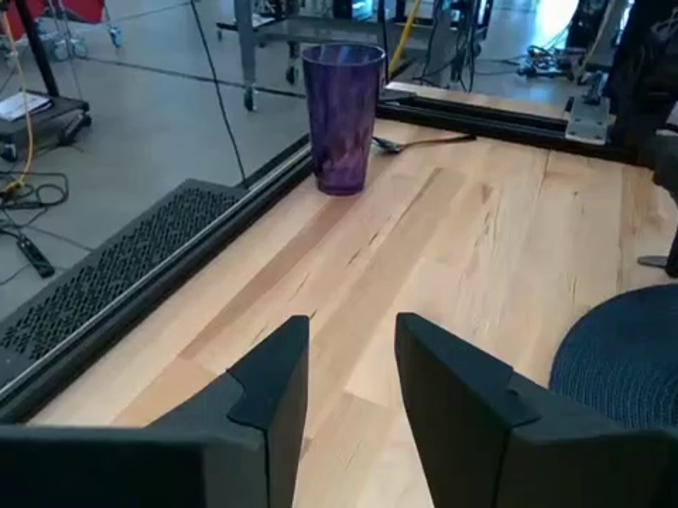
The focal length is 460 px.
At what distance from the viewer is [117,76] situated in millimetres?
3608

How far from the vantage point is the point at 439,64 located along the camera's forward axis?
2.68 metres

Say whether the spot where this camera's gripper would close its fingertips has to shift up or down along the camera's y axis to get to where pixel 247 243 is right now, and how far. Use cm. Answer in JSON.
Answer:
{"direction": "up", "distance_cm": 3.1}

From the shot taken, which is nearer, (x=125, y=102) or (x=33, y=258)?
(x=33, y=258)

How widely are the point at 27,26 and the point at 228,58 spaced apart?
162.3 cm

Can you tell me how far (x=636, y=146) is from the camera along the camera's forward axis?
625mm

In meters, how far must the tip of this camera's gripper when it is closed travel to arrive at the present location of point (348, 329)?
0.28

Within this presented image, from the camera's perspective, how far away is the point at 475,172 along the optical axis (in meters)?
0.61

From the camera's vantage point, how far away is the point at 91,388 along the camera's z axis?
0.34 metres

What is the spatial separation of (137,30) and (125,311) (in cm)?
513.0

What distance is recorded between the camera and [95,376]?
0.34m

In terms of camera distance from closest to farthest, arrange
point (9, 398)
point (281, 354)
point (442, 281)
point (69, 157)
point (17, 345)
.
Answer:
point (281, 354) < point (9, 398) < point (442, 281) < point (17, 345) < point (69, 157)

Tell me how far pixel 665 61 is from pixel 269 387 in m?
0.65

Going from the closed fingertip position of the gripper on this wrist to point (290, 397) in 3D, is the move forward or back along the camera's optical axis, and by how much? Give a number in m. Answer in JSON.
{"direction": "back", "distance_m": 0.038}

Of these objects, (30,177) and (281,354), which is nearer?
(281,354)

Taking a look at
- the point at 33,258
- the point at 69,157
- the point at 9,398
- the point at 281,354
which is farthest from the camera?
the point at 69,157

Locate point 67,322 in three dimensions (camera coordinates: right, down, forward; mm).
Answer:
(-423, 107, 683)

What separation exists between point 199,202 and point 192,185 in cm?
7.7

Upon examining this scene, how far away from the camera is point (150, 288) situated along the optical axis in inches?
15.89

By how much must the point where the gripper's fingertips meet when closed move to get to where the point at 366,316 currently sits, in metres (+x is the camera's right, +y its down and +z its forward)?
(0.020, 0.035, 0.292)

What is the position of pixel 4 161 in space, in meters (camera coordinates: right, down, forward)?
(-1.853, -0.513, 2.419)

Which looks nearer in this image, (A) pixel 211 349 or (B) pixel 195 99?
(A) pixel 211 349

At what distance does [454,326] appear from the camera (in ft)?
1.30

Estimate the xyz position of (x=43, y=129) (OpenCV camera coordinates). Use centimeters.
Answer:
(-173.2, -73.1, 257.0)

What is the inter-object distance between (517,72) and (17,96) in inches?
138.75

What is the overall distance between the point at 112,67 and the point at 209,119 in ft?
5.10

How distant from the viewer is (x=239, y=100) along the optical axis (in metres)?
3.21
